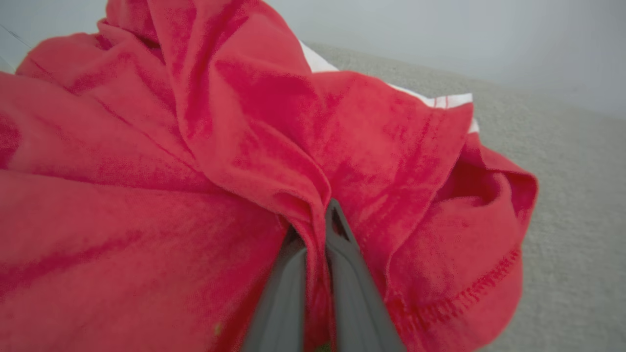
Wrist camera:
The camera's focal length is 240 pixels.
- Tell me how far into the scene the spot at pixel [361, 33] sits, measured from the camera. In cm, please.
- 31.6 cm
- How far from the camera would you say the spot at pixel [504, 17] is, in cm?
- 26.5 cm
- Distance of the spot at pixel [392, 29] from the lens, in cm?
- 30.3 cm
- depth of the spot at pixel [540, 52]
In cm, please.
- 28.9 cm
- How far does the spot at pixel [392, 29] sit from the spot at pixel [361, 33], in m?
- 0.040 m
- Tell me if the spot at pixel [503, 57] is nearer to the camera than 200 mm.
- no
